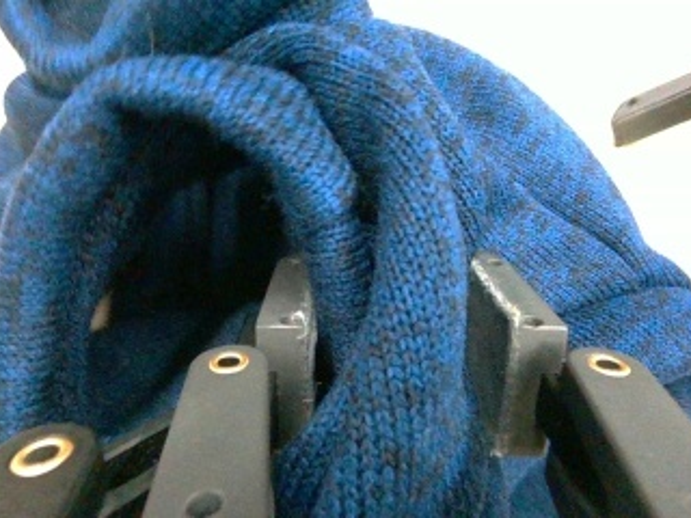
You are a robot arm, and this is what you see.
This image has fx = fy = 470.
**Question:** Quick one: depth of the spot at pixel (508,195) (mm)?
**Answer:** 108mm

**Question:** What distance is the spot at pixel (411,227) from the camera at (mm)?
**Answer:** 72mm

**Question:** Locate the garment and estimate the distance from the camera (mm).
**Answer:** (398,162), 74mm

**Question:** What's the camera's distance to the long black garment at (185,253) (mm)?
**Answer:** Not in the image

